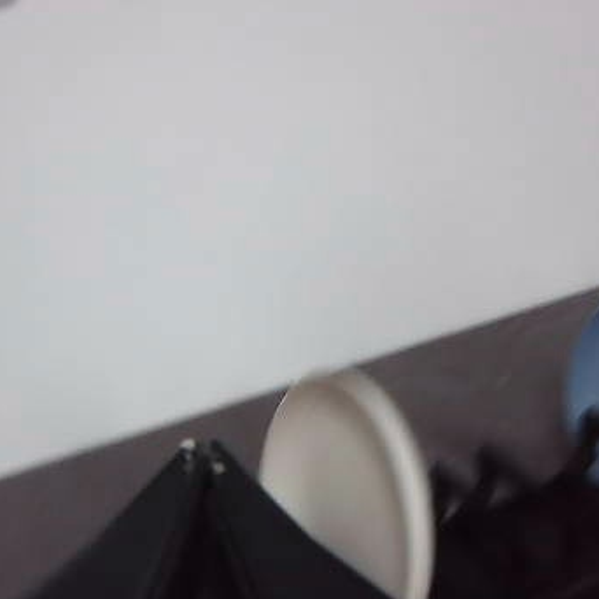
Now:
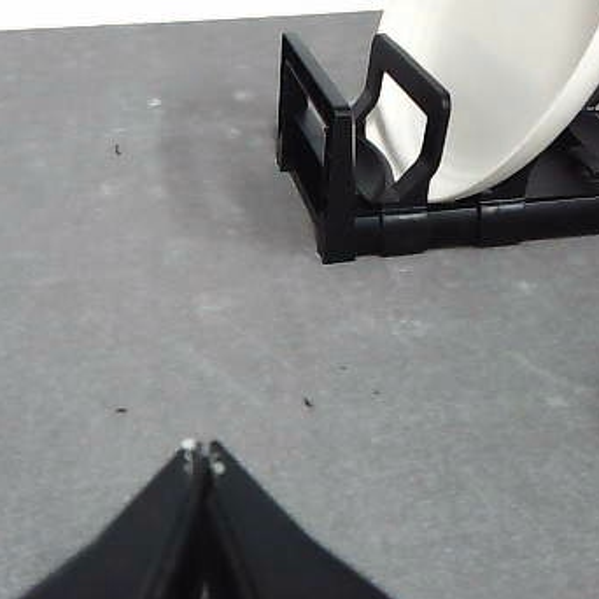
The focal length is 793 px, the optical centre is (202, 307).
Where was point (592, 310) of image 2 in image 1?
out of view
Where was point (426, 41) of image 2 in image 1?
[297, 516]
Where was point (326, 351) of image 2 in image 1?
out of view
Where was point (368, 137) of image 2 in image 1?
hidden
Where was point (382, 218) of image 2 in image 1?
out of view
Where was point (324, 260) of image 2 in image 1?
out of view
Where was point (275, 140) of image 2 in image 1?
hidden
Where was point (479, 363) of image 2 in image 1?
out of view
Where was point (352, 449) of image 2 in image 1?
out of view
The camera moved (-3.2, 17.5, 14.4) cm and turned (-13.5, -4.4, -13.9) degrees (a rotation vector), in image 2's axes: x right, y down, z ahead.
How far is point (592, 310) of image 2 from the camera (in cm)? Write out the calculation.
Same point in image 1: out of view, so can't triangulate
Depth ≈ 34.3 cm
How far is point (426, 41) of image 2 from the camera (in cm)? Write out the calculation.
Same point in image 1: (297, 516)
Lens distortion: small
Without the rotation = (297, 516) rotated by (13.5, 4.4, 13.9) degrees = (325, 351)
Shift in y = 351 − 41 = 310 px
Pixels from centre = 351 − 307 = 44 px
Depth = (focal length × move down − pixels from centre × move ahead) / shift = (793 × 17.5 − 44 × 14.4) / 310 = (13877.5 − 633.6) / 310 = 13243.9 / 310 = 42.7 cm
